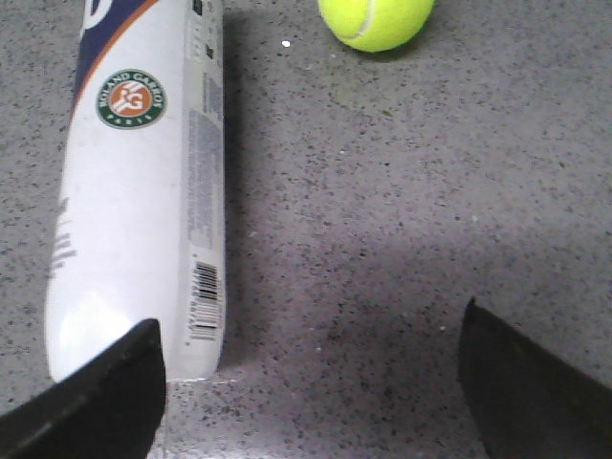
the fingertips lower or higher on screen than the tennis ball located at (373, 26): lower
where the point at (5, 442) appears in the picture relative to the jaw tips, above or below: below
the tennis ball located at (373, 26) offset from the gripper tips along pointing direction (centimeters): 17.9
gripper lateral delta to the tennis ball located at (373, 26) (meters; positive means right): +0.034
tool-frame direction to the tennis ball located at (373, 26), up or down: up
